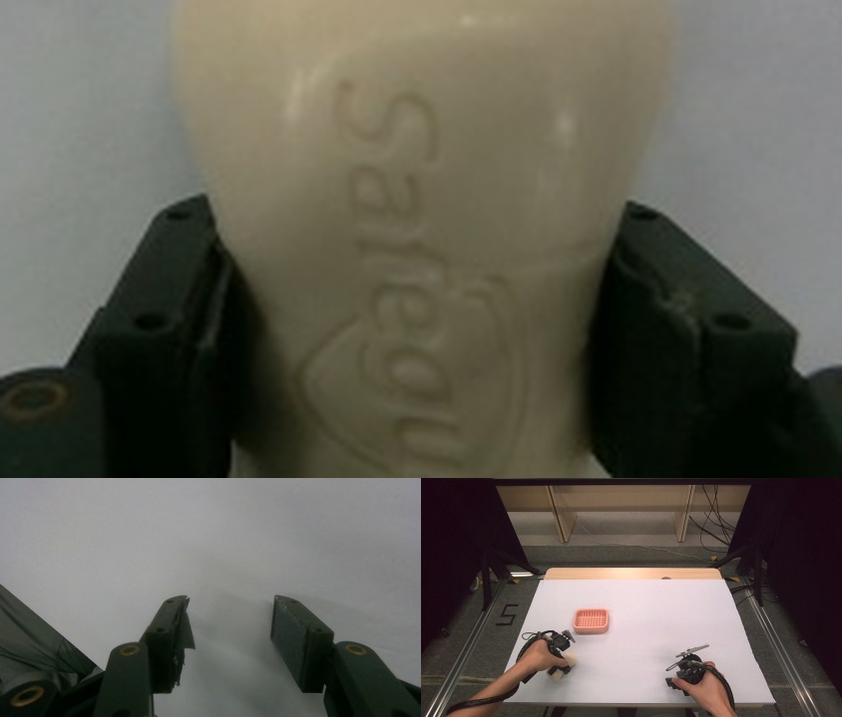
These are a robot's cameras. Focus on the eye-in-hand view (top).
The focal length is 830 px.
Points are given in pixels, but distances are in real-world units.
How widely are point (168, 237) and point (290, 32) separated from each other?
0.084 ft

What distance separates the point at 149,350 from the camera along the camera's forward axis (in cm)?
6.9

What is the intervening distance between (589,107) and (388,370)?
31mm

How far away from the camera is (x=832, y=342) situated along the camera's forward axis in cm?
12.1

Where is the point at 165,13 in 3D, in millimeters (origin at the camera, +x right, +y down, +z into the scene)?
(-32, -28, 98)

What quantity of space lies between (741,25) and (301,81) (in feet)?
0.206

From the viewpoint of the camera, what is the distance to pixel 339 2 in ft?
0.239

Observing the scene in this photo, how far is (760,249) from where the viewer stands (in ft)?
0.379

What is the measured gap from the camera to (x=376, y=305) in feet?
0.257

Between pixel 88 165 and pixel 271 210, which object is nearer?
pixel 271 210

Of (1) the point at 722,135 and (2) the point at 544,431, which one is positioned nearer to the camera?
(2) the point at 544,431

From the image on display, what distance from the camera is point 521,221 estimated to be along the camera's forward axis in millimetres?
77

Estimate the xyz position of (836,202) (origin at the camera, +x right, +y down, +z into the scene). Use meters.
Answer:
(0.055, -0.005, 0.115)

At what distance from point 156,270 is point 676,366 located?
4.9 centimetres

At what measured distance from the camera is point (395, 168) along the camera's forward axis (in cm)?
7.4

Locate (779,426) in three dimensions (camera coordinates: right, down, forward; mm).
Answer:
(30, 16, 74)

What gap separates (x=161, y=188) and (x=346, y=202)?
29mm

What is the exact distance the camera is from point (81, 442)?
0.201ft

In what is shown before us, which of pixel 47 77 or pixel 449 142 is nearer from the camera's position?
pixel 449 142

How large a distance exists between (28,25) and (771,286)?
103mm

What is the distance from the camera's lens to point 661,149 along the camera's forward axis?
110 millimetres
